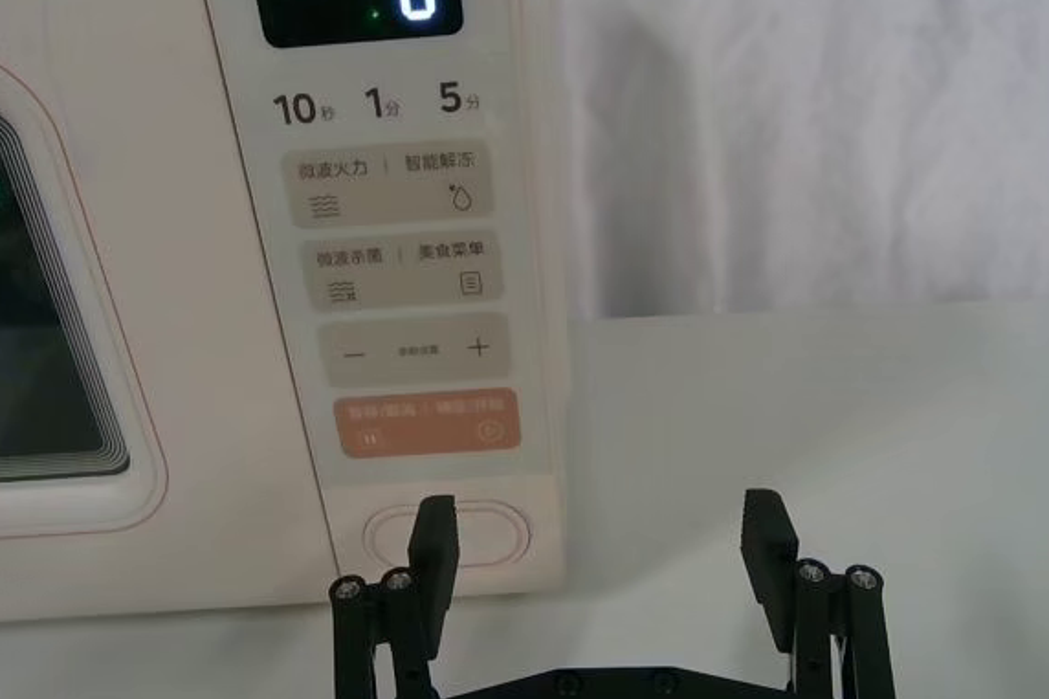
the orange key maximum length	6.0 cm
